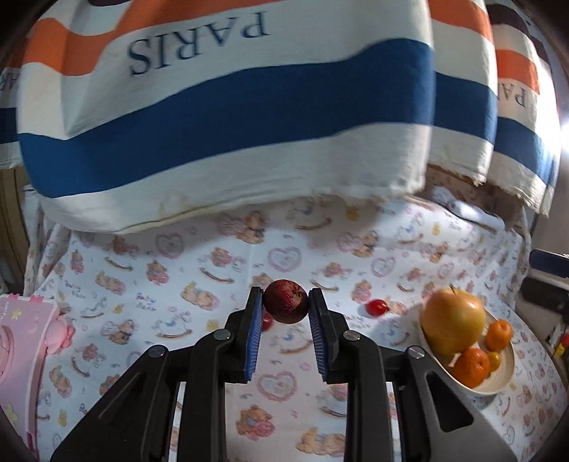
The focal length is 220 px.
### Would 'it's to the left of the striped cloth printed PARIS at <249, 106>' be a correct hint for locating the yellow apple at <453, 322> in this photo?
No.

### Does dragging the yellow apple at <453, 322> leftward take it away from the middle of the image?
No.

